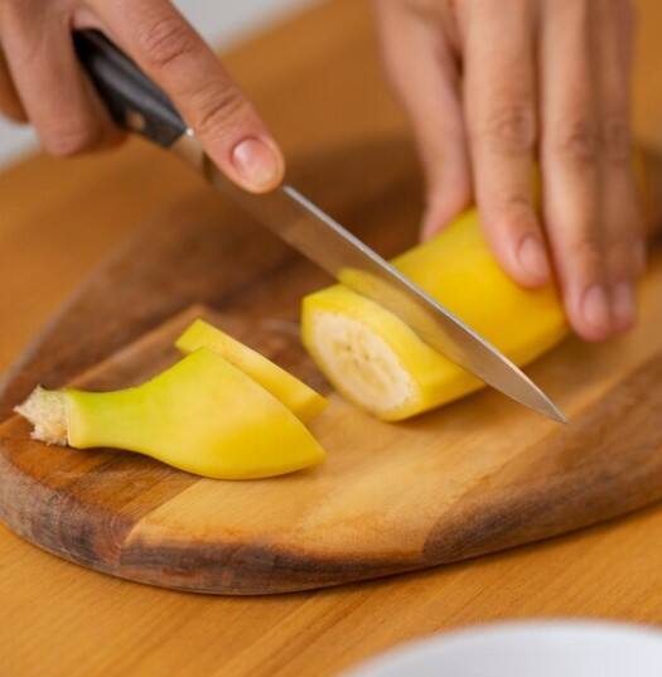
Estimate the camera's range to the cut end of banana at <361, 363>. No need to be exact.
565 millimetres
does the black knife handle at <127, 90> exceed 300 millimetres in distance from the camera
(Y/N)
Y
In three-dimensional space, how far apart are the black knife handle at <127, 90> and the knife at <304, 223>? No need to be exact.
68 millimetres
What's the distance to the knife from the camera position? No need to be exact.
579 millimetres
Verify: point <407, 498> has smaller depth from the camera than point <280, 124>. (Y/N)
Y
Say the depth of point <526, 284>. No need to be exact.
579 millimetres
